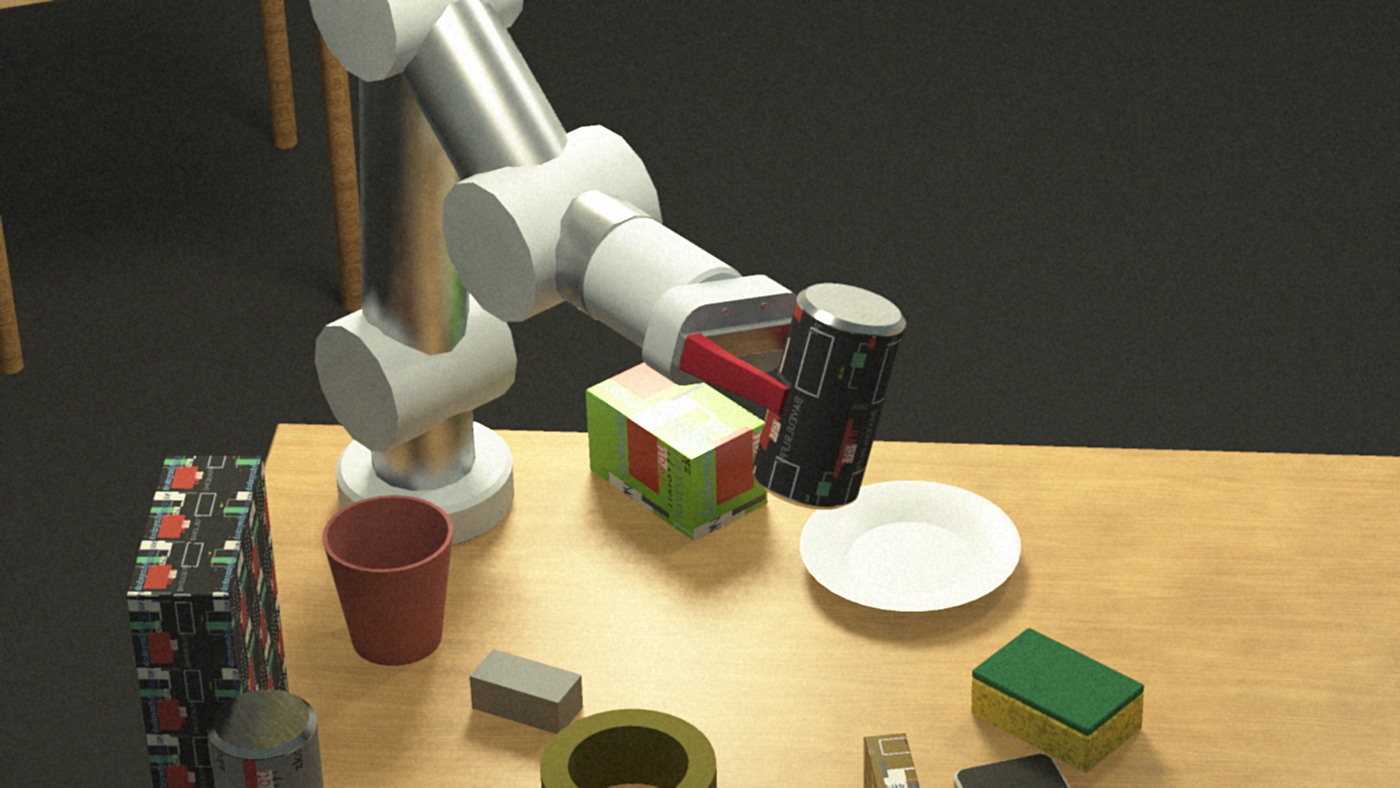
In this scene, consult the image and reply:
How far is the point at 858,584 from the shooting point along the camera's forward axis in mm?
2467

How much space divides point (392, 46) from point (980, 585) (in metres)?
0.553

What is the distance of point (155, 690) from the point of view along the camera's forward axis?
2.208 m

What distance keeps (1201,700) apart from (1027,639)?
12.2 centimetres

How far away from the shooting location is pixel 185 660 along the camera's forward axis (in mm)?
2194

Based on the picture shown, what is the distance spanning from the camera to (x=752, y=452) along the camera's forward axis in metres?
2.527

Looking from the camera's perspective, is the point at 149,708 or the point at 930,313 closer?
the point at 149,708

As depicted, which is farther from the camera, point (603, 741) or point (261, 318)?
point (261, 318)

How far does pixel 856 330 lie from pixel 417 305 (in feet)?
1.457

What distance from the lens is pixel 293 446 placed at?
8.651 feet

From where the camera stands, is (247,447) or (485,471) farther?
(247,447)

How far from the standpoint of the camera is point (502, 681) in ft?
7.732

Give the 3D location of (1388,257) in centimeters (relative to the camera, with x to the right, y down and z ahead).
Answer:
(76.4, -15.2, 399.2)

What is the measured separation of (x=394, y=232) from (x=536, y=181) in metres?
0.178

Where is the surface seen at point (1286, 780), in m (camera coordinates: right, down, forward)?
(0.375, 0.247, 2.297)

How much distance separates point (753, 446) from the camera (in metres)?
2.525

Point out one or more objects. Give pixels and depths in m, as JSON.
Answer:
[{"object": "can", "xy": [829, 396], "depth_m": 2.107}, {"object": "box", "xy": [675, 449], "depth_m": 2.499}]

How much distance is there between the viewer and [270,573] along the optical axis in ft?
7.604
